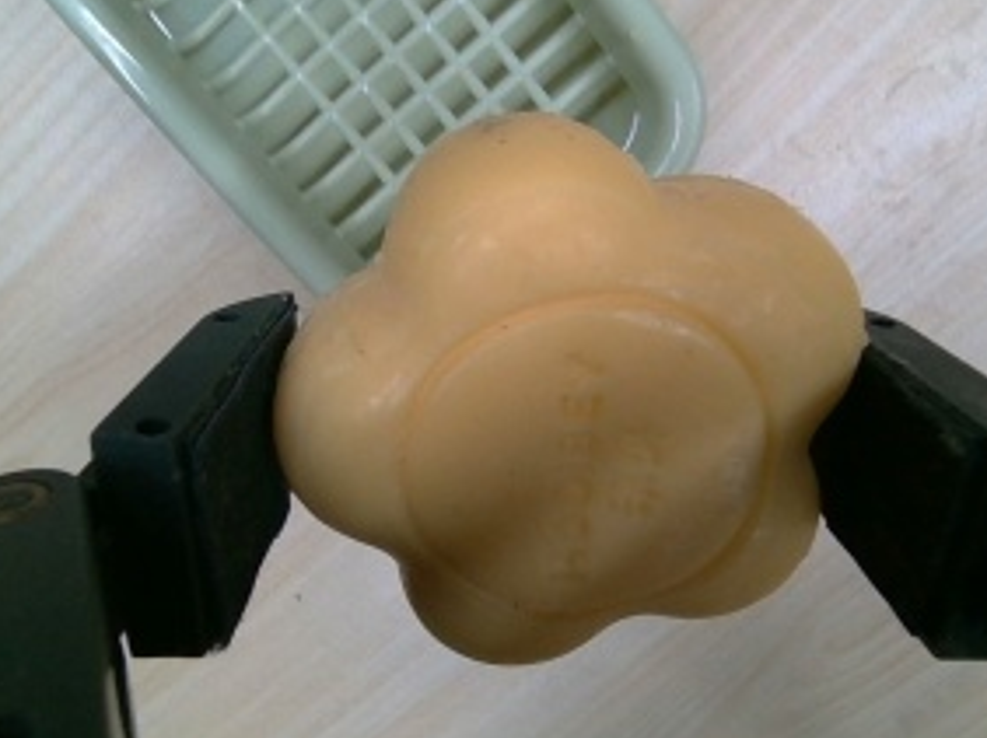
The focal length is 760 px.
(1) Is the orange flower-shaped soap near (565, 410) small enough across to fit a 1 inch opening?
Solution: no
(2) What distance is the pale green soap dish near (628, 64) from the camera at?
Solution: ~6.2 inches
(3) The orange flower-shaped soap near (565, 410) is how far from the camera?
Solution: ~3.0 inches
